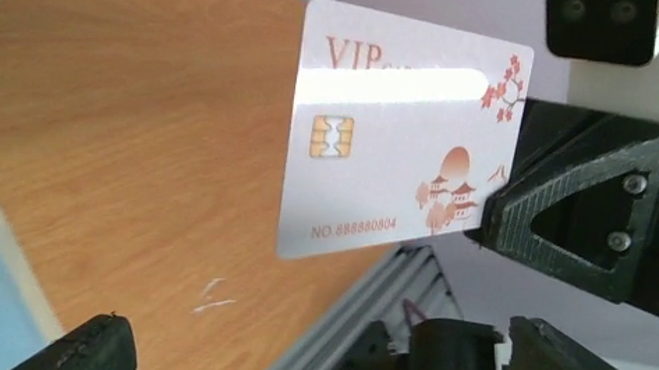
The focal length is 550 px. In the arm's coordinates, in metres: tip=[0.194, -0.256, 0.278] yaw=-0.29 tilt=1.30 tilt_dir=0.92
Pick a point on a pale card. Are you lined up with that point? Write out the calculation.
Pale card: pixel (407, 114)
Going straight down, the gripper lands: below the image
Offset right in the image ≈ 0.012 m
Offset up in the image ≈ 0.055 m
Image right, in the arm's axes = (cos(yaw), sin(yaw)) = (cos(-0.29), sin(-0.29)) = (0.958, -0.286)
Image up, in the arm's axes = (-sin(yaw), cos(yaw)) = (0.286, 0.958)
Move = offset right * image right + offset up * image up = 0.012 * (0.958, -0.286) + 0.055 * (0.286, 0.958) = (0.027, 0.049) m
Target = tip + move = (0.194, -0.256) + (0.027, 0.049) = (0.221, -0.207) m
Length of the move = sqrt(0.027^2 + 0.049^2) = 0.056 m
Lined up (within 0.02 m)? 0.056 >= 0.02, so no
